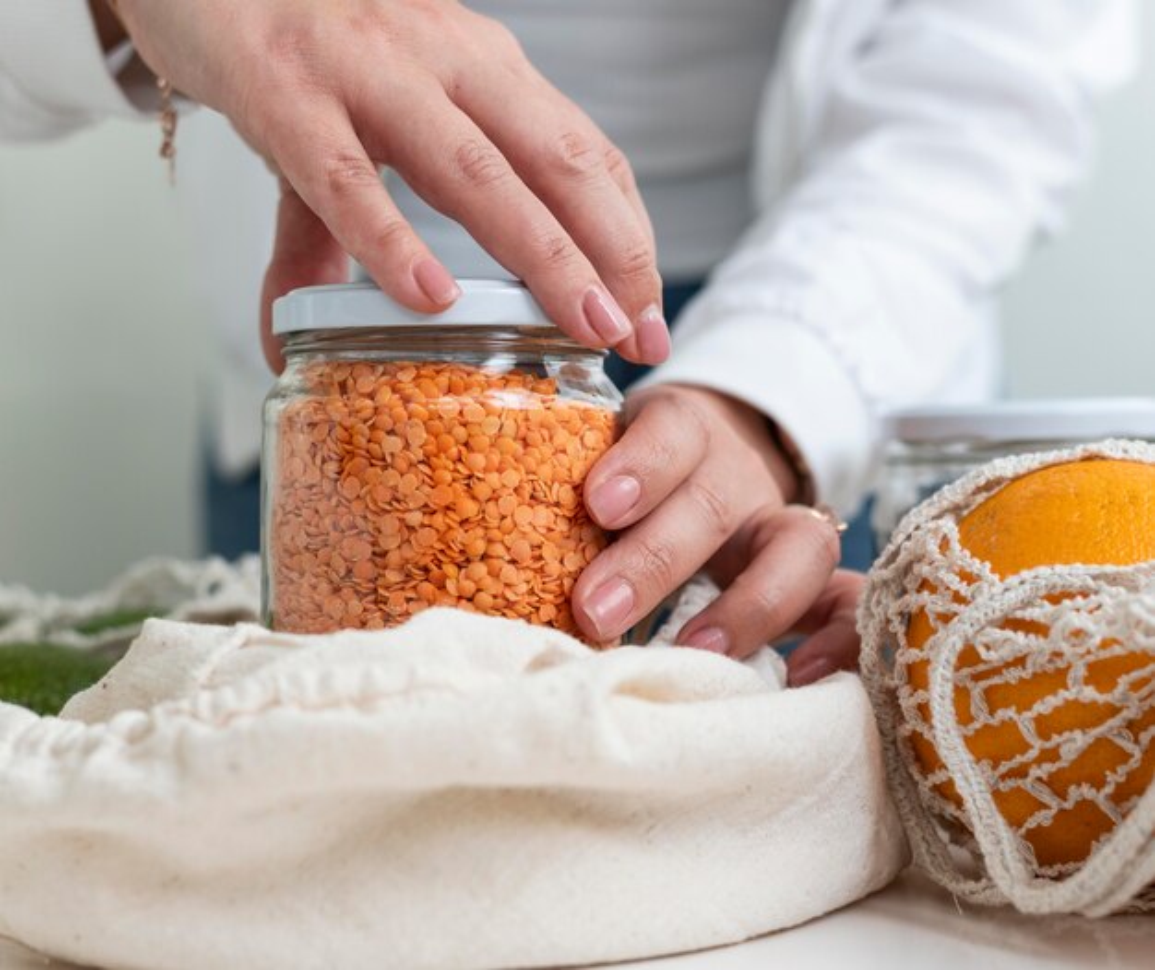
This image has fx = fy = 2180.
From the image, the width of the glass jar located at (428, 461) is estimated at 9 cm.
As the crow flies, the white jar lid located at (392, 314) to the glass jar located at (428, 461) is 3 cm.
